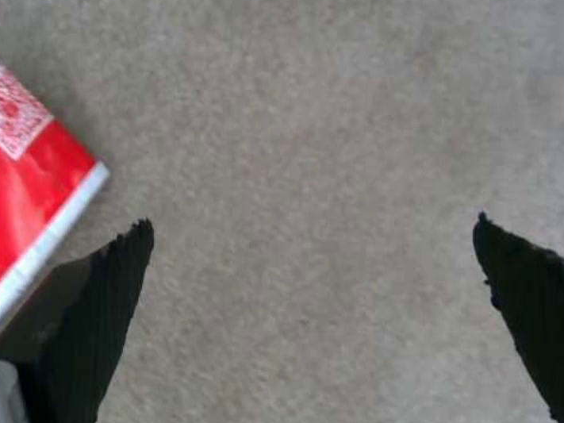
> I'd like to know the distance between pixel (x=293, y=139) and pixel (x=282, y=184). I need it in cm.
2.2 cm
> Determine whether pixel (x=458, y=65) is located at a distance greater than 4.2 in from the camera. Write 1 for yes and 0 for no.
1
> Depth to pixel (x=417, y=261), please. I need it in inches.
9.3 in
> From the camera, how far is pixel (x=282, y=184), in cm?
23.2 cm
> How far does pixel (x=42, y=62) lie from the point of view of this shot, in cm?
22.1 cm
